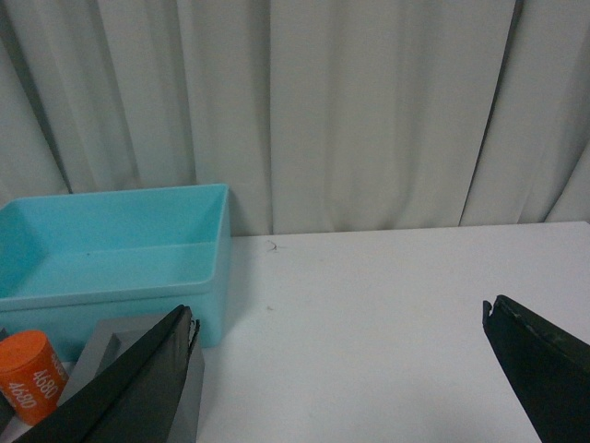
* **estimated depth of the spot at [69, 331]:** 14.9 inches
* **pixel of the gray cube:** [106, 355]
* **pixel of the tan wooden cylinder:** Not visible
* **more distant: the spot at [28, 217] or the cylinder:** The spot at [28, 217]
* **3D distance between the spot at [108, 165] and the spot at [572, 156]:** 28.3 inches
